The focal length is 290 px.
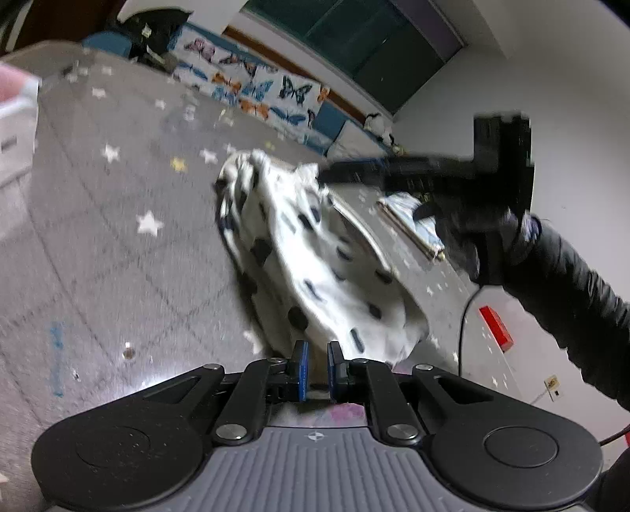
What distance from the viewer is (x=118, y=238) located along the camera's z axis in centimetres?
17.0

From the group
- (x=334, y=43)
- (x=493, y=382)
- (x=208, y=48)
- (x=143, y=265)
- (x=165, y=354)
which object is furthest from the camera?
(x=334, y=43)

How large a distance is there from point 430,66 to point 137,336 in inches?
148.93

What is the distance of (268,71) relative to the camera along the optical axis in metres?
1.577

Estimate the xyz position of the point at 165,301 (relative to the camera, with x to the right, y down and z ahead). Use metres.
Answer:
(-0.097, 0.016, 0.169)

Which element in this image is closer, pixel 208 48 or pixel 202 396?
pixel 202 396

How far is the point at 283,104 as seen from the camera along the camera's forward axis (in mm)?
1755

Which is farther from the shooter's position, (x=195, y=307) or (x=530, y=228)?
(x=530, y=228)

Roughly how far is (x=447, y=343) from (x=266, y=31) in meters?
2.714

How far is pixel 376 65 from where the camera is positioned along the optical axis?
2.519m

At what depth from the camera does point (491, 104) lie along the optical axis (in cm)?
207.6

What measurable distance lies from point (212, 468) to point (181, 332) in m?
0.131

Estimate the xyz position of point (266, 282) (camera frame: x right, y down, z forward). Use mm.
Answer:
(-39, 5, 225)

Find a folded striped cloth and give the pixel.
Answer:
[409, 221]

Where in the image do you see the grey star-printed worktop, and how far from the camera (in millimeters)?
(117,244), 167 millimeters

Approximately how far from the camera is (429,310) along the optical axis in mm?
474

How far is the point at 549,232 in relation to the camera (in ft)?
0.860

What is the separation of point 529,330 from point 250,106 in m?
2.388

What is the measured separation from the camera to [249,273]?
0.761 feet
